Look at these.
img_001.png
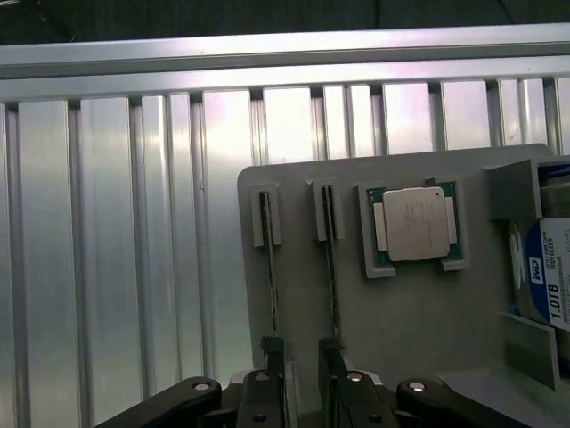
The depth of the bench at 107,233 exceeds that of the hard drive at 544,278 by 0.033 meters.
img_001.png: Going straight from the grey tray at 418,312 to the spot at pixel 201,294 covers 0.138 meters.
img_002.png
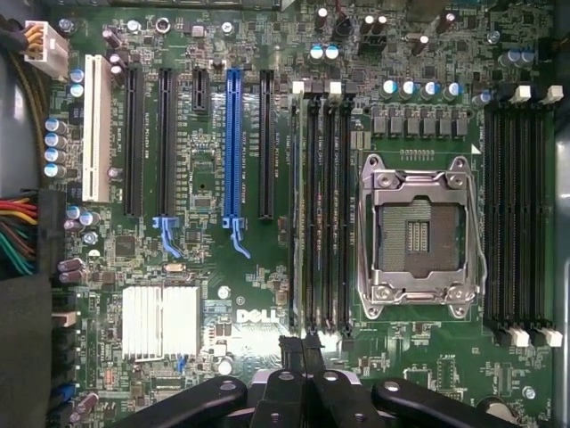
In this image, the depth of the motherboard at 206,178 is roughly 0.219 meters.
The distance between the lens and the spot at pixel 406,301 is 0.217 meters.
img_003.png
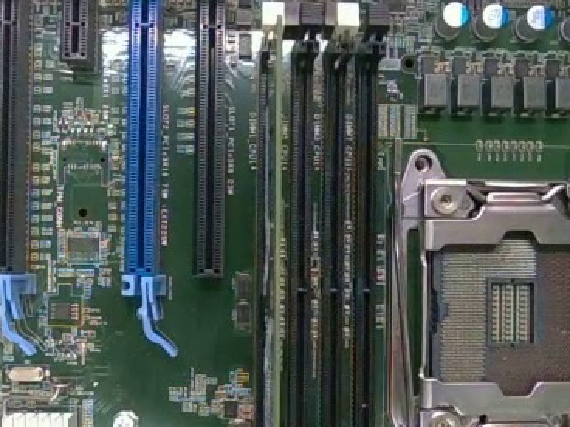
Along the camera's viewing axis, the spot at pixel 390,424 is 0.189 meters out.
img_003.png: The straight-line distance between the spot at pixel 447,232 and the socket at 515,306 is 0.034 meters.
